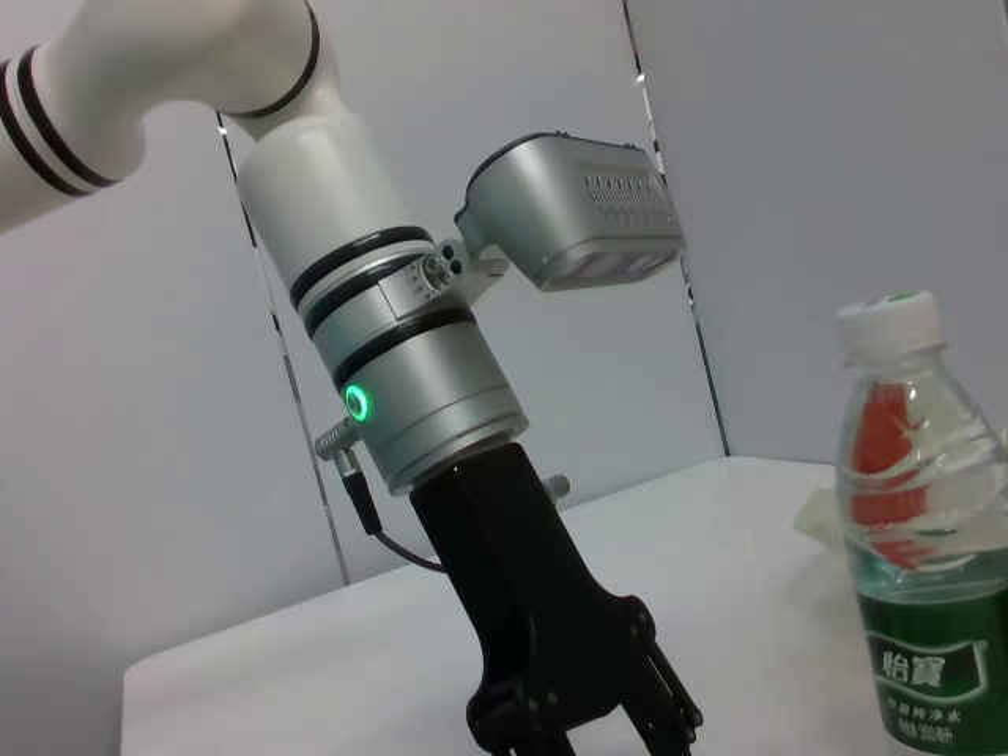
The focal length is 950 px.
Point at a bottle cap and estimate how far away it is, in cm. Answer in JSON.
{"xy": [901, 323], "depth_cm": 30.7}
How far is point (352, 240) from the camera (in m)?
0.365
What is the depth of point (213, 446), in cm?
83.7
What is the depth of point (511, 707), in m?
0.327
